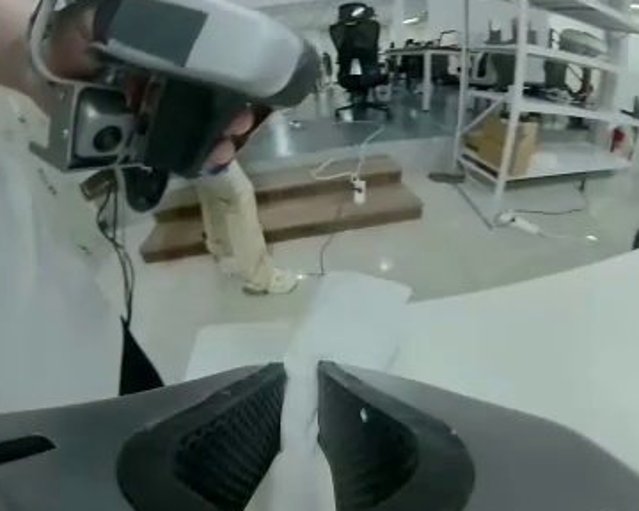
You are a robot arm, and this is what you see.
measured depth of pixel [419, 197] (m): 1.79
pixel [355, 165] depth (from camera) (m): 1.82
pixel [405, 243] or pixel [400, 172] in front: pixel [405, 243]
